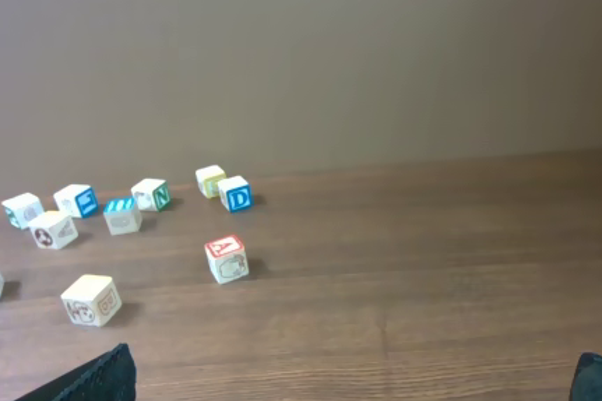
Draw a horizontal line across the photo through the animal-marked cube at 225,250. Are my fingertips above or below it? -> Below.
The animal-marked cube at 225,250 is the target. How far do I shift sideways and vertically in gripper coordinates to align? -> 12.0 cm to the left and 13.9 cm down.
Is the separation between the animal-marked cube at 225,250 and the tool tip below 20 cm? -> No.
